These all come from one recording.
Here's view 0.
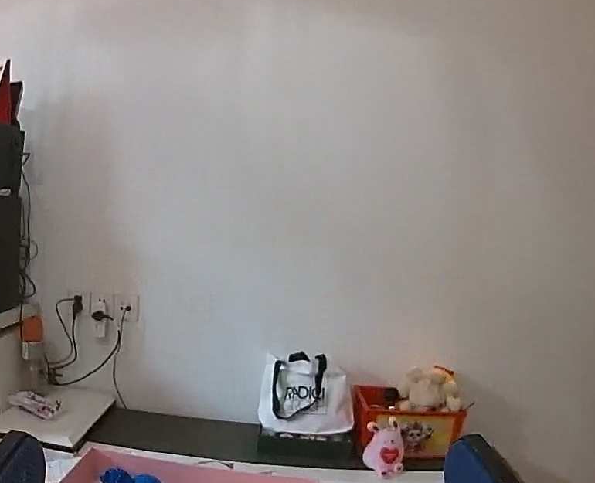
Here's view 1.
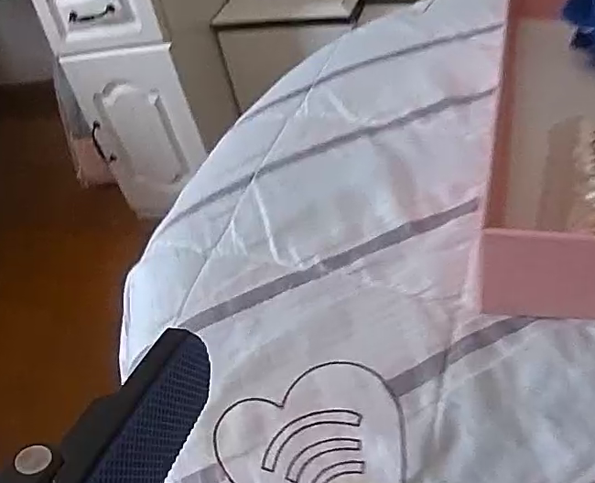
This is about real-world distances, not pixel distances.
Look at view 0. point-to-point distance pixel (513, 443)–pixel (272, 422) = 1.00 metres
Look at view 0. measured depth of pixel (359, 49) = 1.58 metres
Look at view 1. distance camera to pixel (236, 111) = 1.36 metres
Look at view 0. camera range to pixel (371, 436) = 1.34 metres
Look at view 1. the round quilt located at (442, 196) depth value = 0.28 metres
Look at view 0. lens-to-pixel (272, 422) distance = 1.42 metres
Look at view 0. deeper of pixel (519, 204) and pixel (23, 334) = pixel (519, 204)
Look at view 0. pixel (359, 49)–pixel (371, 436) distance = 1.28 metres
